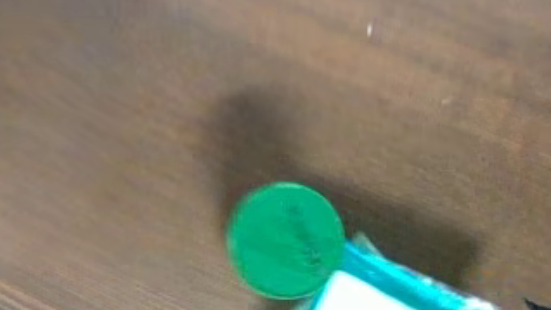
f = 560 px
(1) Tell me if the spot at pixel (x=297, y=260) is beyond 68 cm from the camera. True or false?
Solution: False
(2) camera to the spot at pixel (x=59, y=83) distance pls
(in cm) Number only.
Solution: 41.1
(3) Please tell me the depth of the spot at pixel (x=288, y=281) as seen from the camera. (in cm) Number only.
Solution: 32.4
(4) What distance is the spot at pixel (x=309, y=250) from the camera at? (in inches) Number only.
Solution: 12.9
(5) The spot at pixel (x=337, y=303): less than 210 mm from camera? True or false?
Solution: False
